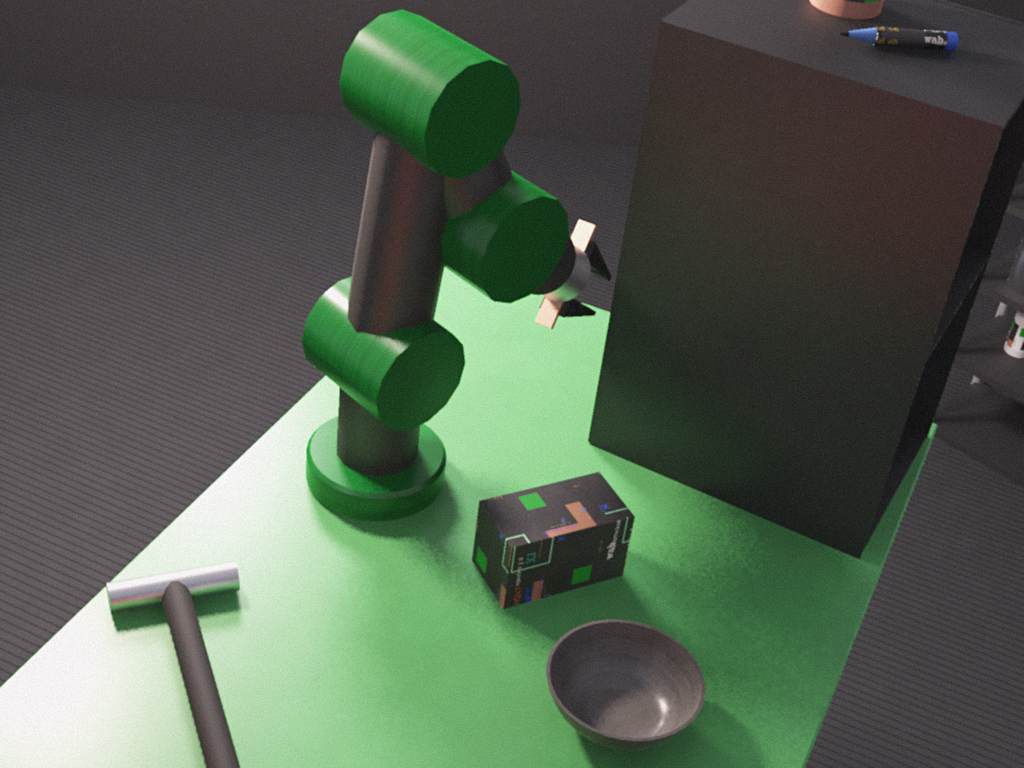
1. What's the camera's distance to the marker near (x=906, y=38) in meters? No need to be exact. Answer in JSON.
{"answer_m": 1.3}
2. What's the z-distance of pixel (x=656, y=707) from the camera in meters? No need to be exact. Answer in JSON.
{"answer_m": 1.2}
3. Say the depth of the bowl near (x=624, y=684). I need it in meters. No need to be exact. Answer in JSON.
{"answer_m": 1.3}
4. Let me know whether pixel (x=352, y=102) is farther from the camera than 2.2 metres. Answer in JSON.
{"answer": false}
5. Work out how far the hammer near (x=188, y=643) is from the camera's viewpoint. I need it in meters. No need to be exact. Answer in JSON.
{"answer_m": 1.2}
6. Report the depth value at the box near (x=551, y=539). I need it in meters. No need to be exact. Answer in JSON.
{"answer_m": 1.3}
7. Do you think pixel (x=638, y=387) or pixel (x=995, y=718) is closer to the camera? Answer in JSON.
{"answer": "pixel (x=638, y=387)"}
